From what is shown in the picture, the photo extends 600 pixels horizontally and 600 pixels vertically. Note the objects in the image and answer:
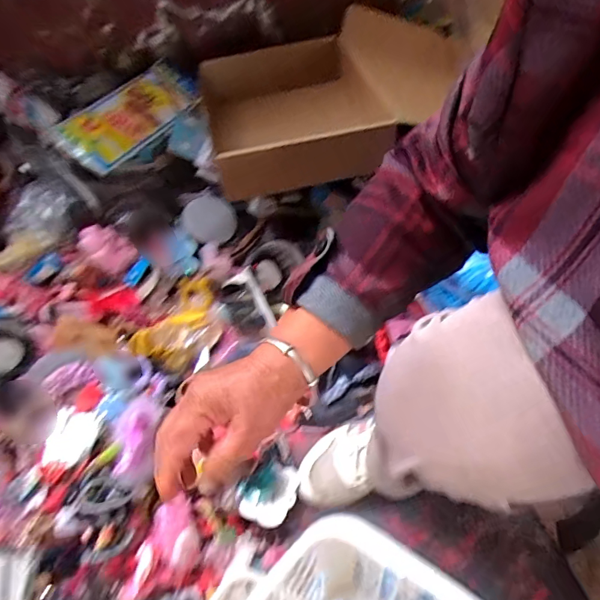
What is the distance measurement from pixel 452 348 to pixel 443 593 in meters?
0.142

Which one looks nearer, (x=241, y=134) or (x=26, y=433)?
(x=26, y=433)

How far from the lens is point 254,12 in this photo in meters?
1.028

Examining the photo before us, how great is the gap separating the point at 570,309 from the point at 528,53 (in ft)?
0.374

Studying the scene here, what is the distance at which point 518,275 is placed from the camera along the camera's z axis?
0.712ft

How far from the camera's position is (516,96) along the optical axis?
0.190 m

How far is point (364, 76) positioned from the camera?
0.888 metres

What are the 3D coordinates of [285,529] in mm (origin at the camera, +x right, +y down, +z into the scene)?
(-19, 309, 571)

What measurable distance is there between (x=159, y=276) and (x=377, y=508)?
1.624 feet

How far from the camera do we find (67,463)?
1.728 feet

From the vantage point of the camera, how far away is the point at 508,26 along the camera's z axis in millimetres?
176

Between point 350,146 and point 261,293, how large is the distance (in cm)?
27.2

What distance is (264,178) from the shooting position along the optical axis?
24.34 inches

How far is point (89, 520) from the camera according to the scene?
0.517 meters

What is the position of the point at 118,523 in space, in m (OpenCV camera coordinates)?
(-0.225, 0.277, 0.525)

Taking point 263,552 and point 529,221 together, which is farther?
point 263,552

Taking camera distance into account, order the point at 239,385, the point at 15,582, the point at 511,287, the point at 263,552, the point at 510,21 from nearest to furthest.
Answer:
the point at 510,21 → the point at 511,287 → the point at 239,385 → the point at 15,582 → the point at 263,552

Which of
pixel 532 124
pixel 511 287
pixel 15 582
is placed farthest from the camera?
pixel 15 582

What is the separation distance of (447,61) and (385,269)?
2.751ft

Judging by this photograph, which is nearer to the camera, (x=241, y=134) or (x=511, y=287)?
(x=511, y=287)

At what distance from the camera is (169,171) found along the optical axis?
82.5 cm

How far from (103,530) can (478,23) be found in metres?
1.155

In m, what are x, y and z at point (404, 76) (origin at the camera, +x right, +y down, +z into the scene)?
(0.228, -0.487, 0.923)
